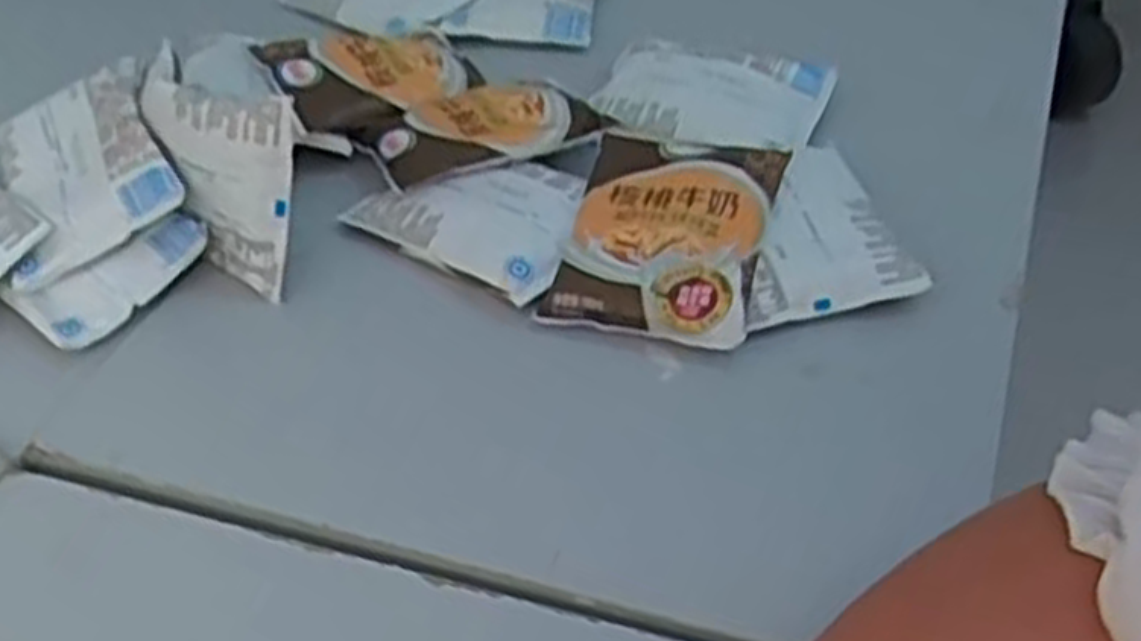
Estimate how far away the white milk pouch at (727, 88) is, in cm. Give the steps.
Opposite edges: (605, 82), (823, 113)
Real size ≈ 12.6 cm
Size in pixels = √((823 - 605)² + (113 - 82)²) = 220 px
Focal length ≈ 1190 px
Distance = focal length · real size / size in pixels = 1190 · 12.6 / 220 = 68.2 cm
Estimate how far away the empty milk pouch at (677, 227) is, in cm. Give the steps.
Opposite edges: (689, 144), (638, 336)
Real size ≈ 9.6 cm
Size in pixels = √((689 - 638)² + (336 - 144)²) = 199 px
Distance = focal length · real size / size in pixels = 1190 · 9.6 / 199 = 57.4 cm
